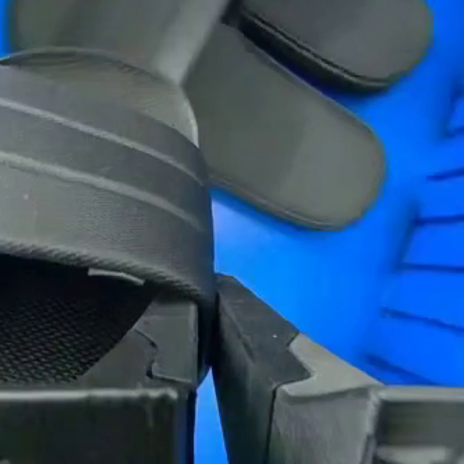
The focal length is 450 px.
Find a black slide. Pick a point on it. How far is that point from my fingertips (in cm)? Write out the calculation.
Where the fingertips would meet: pixel (211, 297), depth ≈ 11.0 cm
Black slide: pixel (337, 17), depth ≈ 27.4 cm
Forward = object depth − fingertip depth = 27.4 − 11.0 = 16.4 cm
Right of the fingertips ≈ 9.3 cm
Down from the fingertips ≈ -14.2 cm
Total distance = √(forward² + right² + down²) = √(16.4² + 9.3² + (-14.2)²) = 23.6 cm
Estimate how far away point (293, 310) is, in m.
0.295
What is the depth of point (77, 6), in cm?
25.9
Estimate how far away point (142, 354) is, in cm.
6.6
